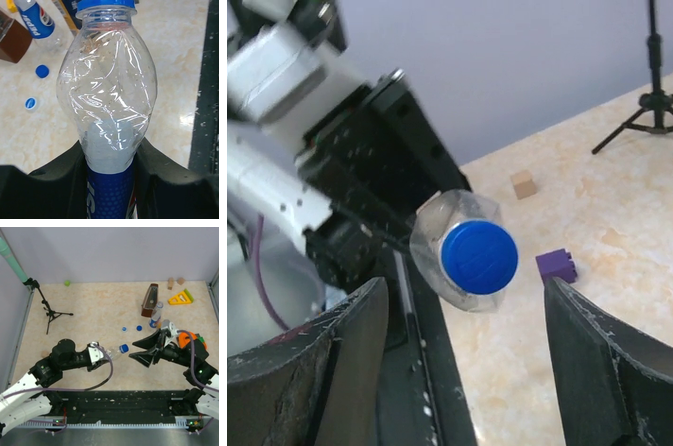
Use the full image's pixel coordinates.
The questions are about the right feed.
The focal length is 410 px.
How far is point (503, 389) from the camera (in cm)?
43.3
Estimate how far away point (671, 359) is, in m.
0.078
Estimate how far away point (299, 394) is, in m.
0.071
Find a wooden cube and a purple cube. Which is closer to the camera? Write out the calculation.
Wooden cube: pixel (523, 183), depth ≈ 64.0 cm
Purple cube: pixel (557, 265), depth ≈ 48.9 cm
Compare the depths: 48.9 < 64.0
Closer to the camera: purple cube
